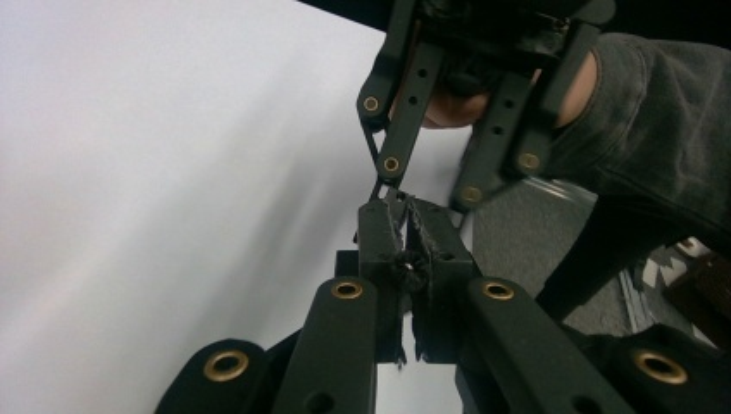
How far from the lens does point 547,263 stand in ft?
3.623

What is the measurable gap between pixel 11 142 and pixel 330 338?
0.962ft

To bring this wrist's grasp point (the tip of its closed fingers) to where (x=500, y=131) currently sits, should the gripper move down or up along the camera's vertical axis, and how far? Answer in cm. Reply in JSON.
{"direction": "up", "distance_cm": 3.5}

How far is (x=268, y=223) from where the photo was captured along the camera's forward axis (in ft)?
0.837

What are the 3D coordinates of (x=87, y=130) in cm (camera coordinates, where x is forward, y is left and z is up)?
(26.1, 19.6, 5.4)

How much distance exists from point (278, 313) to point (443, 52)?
16.6 cm

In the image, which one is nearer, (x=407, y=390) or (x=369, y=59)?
(x=407, y=390)

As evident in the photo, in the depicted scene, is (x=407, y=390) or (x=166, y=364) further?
(x=407, y=390)

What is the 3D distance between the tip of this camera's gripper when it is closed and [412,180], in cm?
20.8

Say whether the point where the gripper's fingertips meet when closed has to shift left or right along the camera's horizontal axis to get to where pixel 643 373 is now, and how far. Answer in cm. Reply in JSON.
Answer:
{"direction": "right", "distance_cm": 3.3}

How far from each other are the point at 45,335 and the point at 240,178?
0.456 feet

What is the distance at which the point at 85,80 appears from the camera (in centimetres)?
28.8

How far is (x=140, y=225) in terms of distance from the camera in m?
0.231

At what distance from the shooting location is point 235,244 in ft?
0.786

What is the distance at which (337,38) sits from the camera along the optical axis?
0.418 meters

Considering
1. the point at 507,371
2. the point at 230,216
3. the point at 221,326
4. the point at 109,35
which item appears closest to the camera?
the point at 507,371

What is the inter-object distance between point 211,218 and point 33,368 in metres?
0.113

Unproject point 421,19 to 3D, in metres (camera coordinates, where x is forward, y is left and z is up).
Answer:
(0.140, -0.021, 0.070)

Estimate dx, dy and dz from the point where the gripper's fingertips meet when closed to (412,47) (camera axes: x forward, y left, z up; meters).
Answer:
(0.034, -0.009, 0.071)

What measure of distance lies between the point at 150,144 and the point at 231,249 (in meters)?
0.105

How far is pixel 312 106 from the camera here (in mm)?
340

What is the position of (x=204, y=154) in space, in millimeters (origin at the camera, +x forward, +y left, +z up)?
(276, 119, 39)

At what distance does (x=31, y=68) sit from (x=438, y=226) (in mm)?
347

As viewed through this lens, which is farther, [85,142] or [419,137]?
[419,137]

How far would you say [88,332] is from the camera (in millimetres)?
190

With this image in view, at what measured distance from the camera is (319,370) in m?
0.055

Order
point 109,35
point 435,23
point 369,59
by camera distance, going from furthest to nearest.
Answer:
point 369,59
point 109,35
point 435,23
